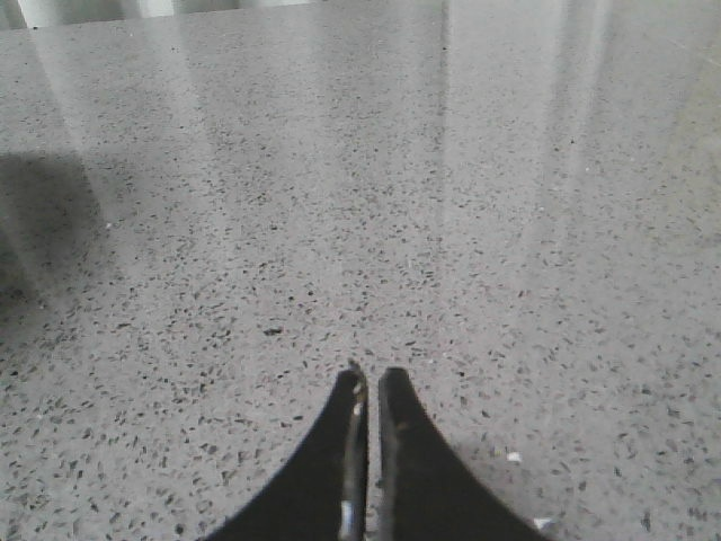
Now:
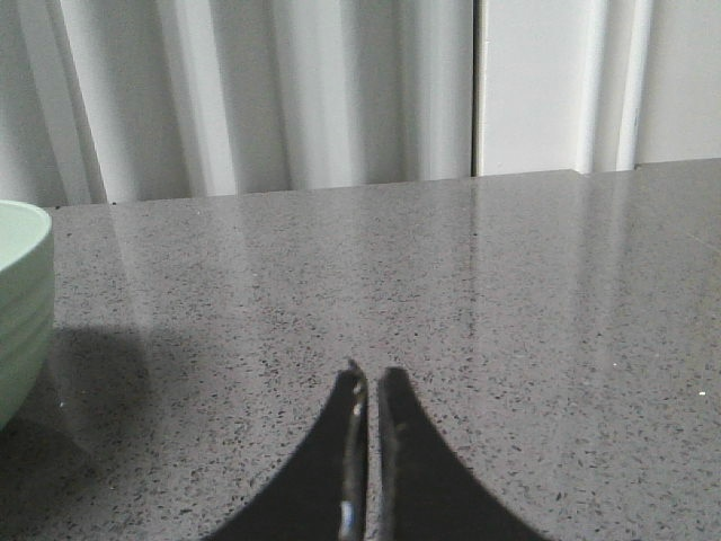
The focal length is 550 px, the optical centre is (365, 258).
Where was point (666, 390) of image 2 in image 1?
[638, 191]
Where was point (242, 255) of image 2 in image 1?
[182, 76]
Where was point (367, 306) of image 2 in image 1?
[323, 124]
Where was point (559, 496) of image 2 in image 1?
[520, 293]
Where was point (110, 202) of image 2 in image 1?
[31, 27]
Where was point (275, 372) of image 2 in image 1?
[221, 192]
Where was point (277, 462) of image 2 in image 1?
[224, 276]
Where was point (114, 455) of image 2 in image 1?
[43, 276]
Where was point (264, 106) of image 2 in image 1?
out of view
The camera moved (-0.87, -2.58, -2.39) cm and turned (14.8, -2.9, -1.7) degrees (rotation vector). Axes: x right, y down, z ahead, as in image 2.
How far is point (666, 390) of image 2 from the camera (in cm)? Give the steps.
Same point in image 1: (638, 191)
Lens distortion: small
Without the rotation = (638, 191) rotated by (-14.8, 2.9, 1.7) degrees = (675, 343)
Disparity in y = 343 - 390 = -47 px
Pixels from centre = 343 - 258 = 85 px
Depth = (focal length * move down - pixels from centre * move ahead) / disparity = (550 * (-2.58) - 85 * (-2.39)) / (-47) = (-1419 - (-203.15)) / (-47) = -1215.85 / (-47) = 25.9 cm
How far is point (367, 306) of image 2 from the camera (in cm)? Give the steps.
Same point in image 1: (323, 124)
Lens distortion: small
Without the rotation = (323, 124) rotated by (-14.8, 2.9, 1.7) degrees = (354, 268)
Disparity in y = 268 - 306 = -38 px
Pixels from centre = 268 - 258 = 10 px
Depth = (focal length * move down - pixels from centre * move ahead) / disparity = (550 * (-2.58) - 10 * (-2.39)) / (-38) = (-1419 - (-23.9)) / (-38) = -1395.1 / (-38) = 36.7 cm
